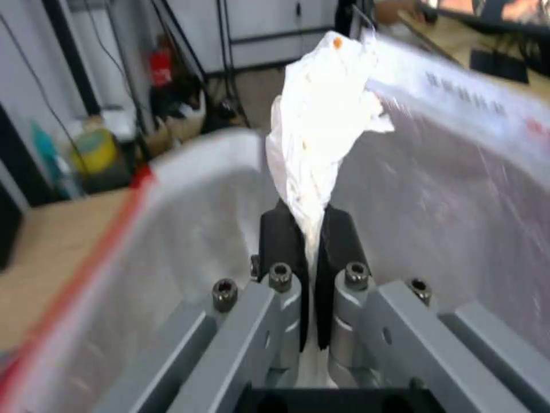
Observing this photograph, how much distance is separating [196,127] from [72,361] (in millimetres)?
2006

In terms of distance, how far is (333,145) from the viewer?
0.11 metres

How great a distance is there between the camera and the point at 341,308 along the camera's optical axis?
0.09 meters

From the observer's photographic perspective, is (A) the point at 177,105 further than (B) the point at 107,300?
Yes

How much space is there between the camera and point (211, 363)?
6.4 centimetres

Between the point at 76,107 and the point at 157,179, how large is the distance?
1.21m

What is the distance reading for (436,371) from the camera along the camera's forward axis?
0.205 ft

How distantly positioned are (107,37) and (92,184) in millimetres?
880

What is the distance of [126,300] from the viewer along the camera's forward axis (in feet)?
0.73

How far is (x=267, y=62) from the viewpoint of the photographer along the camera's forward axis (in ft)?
9.56

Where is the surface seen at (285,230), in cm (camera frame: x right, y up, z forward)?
(0.3, -0.6, 11.2)

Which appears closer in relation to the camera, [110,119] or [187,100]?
[110,119]

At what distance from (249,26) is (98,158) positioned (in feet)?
7.29

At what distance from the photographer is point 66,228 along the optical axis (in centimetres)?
58.4

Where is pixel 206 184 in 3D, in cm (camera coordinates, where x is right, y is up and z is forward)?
(-6.5, 1.8, 26.2)

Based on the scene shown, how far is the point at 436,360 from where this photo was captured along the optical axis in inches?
2.46

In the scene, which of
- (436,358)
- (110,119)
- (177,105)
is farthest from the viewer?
(177,105)

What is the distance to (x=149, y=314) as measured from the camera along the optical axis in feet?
0.85

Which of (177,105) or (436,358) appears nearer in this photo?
(436,358)

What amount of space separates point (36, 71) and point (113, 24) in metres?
0.65

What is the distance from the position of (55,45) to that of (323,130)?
1362 mm

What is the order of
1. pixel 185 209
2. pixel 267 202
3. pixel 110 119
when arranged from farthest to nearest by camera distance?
1. pixel 110 119
2. pixel 267 202
3. pixel 185 209

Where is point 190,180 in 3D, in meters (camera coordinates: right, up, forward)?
(-0.076, 0.020, 0.250)
